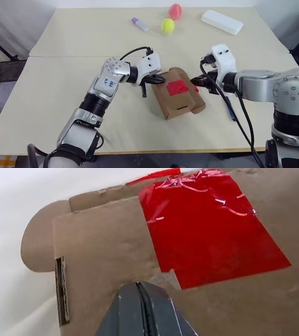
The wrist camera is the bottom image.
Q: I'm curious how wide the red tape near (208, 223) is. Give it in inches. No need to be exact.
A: 2 in
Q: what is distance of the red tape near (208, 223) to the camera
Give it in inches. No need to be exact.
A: 5 in
